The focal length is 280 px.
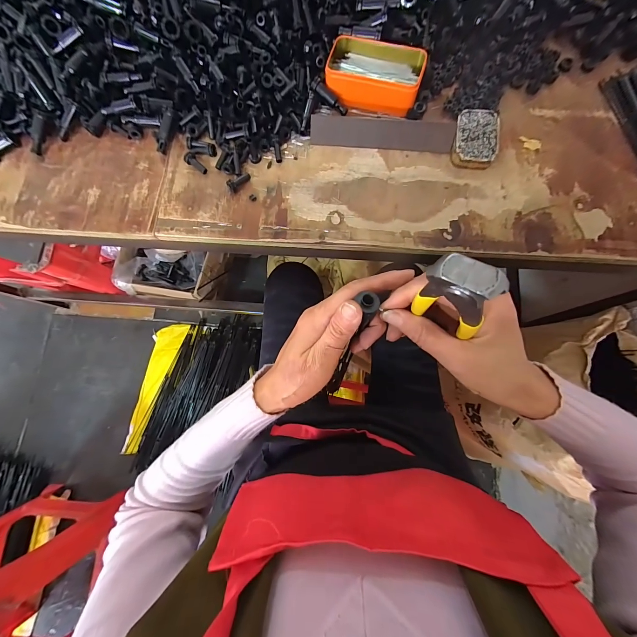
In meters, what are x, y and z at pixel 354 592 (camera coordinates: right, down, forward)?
(0.023, 0.175, 0.179)

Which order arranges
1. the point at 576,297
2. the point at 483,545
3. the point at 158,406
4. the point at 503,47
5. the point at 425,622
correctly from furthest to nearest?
the point at 158,406
the point at 576,297
the point at 503,47
the point at 483,545
the point at 425,622

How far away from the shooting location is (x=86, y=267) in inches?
31.98

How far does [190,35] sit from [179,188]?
218mm

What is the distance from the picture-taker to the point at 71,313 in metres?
1.150

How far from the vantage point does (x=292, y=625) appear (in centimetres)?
16.7

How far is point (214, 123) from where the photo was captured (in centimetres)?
44.7

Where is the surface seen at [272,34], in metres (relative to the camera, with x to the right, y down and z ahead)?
(-0.071, -0.438, 0.433)

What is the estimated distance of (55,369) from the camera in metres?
1.110

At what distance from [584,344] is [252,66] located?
754 millimetres

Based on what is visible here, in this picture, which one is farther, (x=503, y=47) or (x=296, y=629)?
(x=503, y=47)

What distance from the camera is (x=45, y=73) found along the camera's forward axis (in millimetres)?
434

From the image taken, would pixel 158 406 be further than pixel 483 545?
Yes

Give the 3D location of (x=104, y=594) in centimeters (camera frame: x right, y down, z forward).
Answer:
(-16.8, 21.7, 22.0)

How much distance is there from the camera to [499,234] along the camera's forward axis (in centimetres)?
39.9

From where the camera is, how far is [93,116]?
45.6cm

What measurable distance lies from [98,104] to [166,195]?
0.607 feet

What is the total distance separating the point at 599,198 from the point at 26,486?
1727mm

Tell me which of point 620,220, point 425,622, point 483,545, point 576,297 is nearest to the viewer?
point 425,622

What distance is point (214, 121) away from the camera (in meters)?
0.446

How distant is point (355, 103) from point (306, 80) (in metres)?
0.090

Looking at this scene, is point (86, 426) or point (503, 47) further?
point (86, 426)

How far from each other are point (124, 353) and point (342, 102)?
45.80 inches
